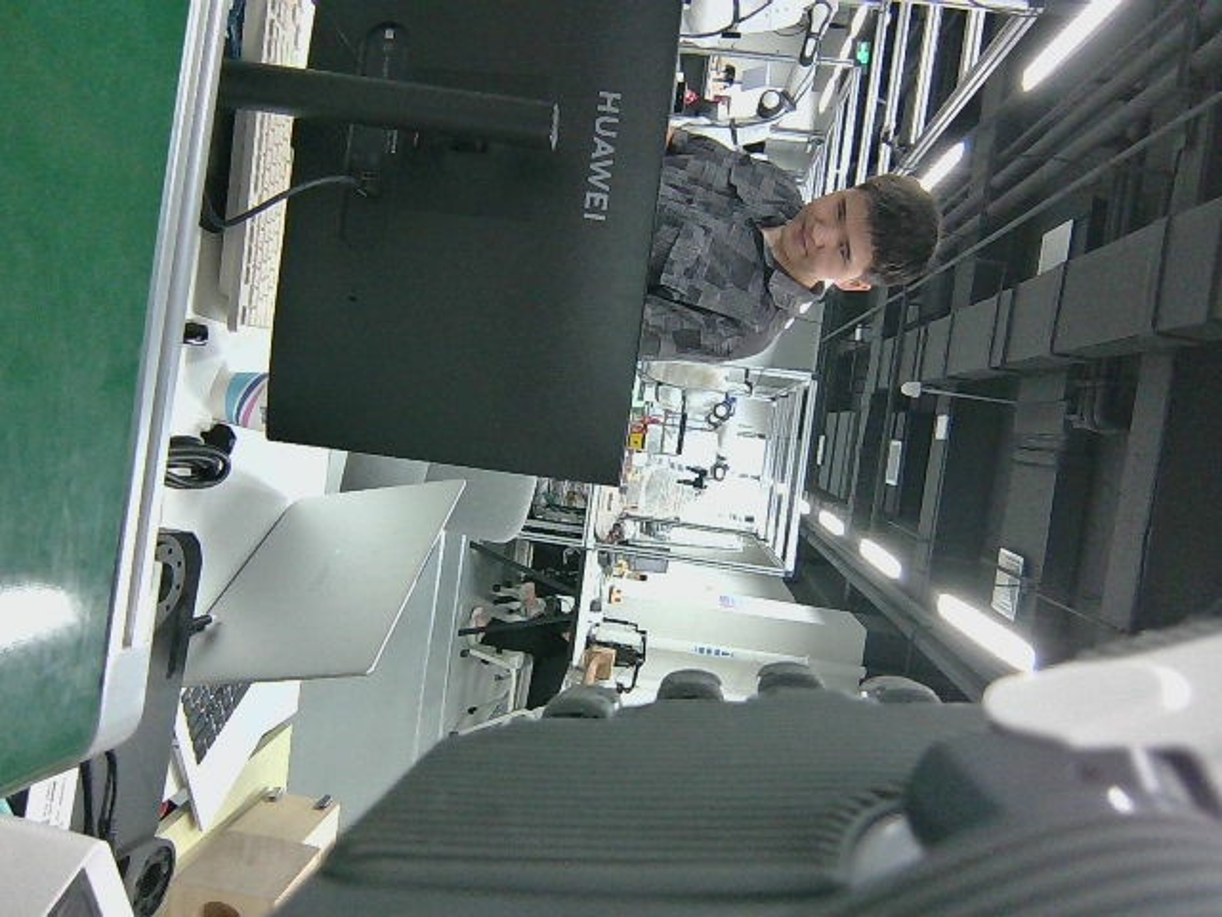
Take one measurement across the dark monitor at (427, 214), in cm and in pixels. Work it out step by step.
Actual size ≈ 30.4 cm
Opposite edges: (302, 198), (650, 244)
Apparent size = √((650 - 302)² + (244 - 198)²) = 351 px
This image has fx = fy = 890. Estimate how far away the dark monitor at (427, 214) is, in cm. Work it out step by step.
Distance from the camera = focal length × actual size / apparent size = 890 × 30.4 / 351 = 77.1 cm
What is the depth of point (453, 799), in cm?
9.7
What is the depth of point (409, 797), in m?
0.098
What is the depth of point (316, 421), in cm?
79.4
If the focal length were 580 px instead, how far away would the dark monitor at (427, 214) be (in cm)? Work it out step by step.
Distance from the camera = focal length × actual size / apparent size = 580 × 30.4 / 351 = 50.2 cm
